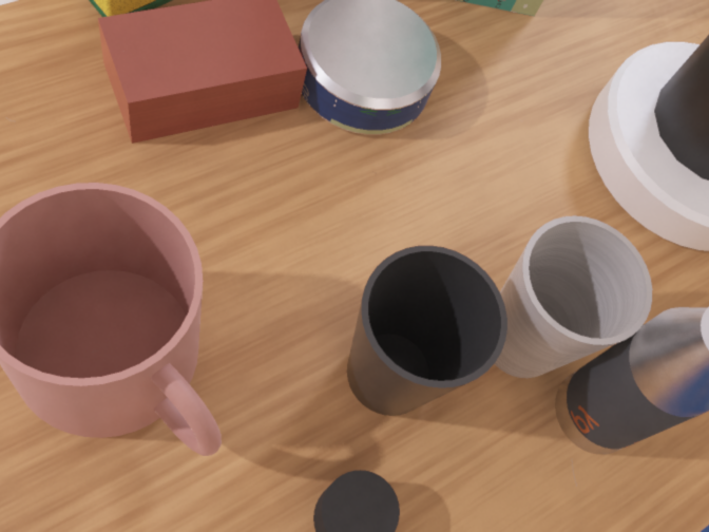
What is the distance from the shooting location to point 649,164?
48.1 centimetres

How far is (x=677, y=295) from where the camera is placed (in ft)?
1.604

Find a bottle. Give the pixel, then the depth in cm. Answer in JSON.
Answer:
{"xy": [668, 372], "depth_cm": 34.5}

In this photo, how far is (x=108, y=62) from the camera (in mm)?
457

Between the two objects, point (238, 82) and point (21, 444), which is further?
point (238, 82)

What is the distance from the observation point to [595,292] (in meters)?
0.420

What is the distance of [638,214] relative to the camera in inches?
19.54

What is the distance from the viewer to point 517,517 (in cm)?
41.4

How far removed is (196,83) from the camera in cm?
43.8

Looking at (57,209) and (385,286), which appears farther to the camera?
(385,286)

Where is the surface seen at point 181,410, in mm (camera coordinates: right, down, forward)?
(-69, 58, 330)

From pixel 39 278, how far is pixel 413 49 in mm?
244

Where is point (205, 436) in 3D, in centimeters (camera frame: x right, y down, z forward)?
(-6.1, 7.0, 33.7)

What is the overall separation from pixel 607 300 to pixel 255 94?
8.78 inches

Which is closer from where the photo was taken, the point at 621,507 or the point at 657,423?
the point at 657,423

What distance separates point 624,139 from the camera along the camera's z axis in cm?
48.6

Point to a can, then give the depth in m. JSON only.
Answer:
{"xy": [368, 64], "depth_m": 0.471}

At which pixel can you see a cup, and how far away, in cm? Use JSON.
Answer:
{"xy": [574, 293], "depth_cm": 43.4}

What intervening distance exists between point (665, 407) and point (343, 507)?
0.153m

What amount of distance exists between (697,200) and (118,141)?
33.8 cm
